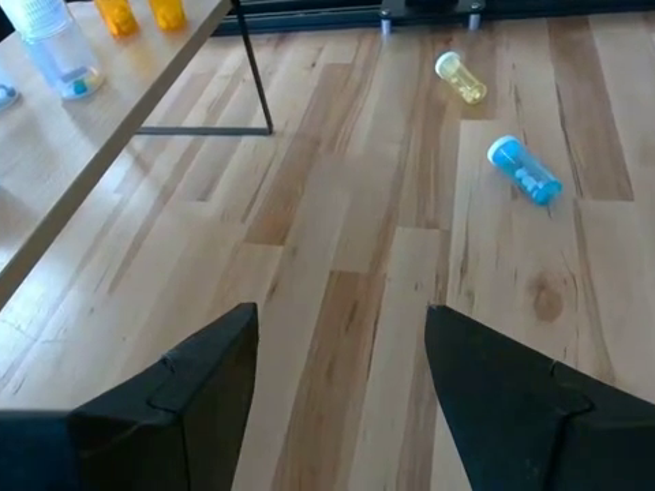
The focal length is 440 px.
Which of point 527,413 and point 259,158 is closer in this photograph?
point 527,413

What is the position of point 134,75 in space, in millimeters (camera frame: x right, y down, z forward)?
(-131, -115, 293)

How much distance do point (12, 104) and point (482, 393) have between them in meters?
0.348

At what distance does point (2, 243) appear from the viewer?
20.5 centimetres

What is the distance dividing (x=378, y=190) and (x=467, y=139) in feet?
0.339

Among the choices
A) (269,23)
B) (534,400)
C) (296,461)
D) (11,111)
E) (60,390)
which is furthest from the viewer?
(269,23)

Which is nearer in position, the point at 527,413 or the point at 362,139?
the point at 527,413

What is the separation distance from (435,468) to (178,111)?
478 millimetres

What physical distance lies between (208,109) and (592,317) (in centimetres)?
44.9

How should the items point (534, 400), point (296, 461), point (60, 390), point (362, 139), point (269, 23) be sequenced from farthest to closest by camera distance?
1. point (269, 23)
2. point (362, 139)
3. point (60, 390)
4. point (296, 461)
5. point (534, 400)

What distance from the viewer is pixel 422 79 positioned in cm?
49.8

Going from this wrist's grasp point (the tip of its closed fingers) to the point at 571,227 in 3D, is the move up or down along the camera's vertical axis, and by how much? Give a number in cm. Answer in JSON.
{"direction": "up", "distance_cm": 3.4}

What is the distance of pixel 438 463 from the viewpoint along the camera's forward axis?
253 mm

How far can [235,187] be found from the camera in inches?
16.88

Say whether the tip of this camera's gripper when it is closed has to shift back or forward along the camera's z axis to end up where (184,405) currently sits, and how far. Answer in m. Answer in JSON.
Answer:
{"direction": "back", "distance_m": 0.051}

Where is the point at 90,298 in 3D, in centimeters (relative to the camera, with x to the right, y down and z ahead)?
(-20.2, 4.5, 36.7)

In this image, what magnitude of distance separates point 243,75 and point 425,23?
24.0cm

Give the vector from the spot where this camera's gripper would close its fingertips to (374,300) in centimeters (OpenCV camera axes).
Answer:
(2.9, 2.0, 21.6)

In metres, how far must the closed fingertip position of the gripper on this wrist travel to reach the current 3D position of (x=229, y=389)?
0.040

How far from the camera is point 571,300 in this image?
11.95 inches

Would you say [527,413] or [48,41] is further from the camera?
[48,41]

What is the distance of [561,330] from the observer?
291 mm

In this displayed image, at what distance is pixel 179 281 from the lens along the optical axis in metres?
0.364

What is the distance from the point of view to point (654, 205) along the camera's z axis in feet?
1.126

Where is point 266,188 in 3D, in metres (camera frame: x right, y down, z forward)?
(-0.058, -0.054, 0.422)

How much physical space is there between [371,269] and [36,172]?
231 millimetres

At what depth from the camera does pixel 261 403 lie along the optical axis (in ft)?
0.948
